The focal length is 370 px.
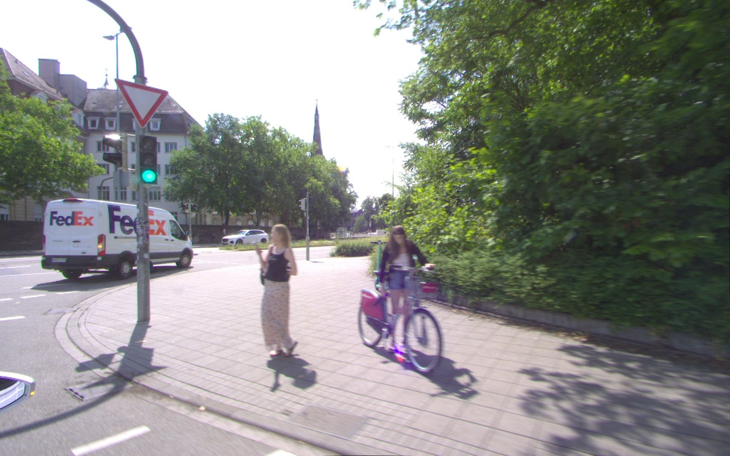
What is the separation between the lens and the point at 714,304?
4.04m

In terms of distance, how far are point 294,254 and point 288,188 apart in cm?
4923

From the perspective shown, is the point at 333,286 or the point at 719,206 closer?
the point at 719,206

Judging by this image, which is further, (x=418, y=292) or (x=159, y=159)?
(x=159, y=159)

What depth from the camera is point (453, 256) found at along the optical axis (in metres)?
7.61

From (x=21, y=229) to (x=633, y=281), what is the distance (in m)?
40.2

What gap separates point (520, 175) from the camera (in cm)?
613

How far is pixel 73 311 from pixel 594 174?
9886mm

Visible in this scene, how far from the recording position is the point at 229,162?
47.7 meters

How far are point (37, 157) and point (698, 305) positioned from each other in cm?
3742

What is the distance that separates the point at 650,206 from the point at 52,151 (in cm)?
3760

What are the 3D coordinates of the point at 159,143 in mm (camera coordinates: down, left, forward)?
(-1503, 3534, 6404)

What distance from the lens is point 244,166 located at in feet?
168

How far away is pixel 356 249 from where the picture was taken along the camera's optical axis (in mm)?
21997

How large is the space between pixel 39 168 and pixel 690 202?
35773 millimetres

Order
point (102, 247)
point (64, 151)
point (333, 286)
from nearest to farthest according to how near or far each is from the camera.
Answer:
point (333, 286) → point (102, 247) → point (64, 151)

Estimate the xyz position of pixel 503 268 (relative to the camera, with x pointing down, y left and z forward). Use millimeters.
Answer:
(531, -2259, 6084)

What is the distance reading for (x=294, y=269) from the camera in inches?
186

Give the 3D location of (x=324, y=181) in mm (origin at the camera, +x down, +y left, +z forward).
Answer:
(-8705, 6999, 63314)

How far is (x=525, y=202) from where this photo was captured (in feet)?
23.6

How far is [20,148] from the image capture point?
1023 inches

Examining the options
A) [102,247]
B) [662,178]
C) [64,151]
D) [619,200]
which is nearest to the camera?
[619,200]

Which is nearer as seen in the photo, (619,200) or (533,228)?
(619,200)
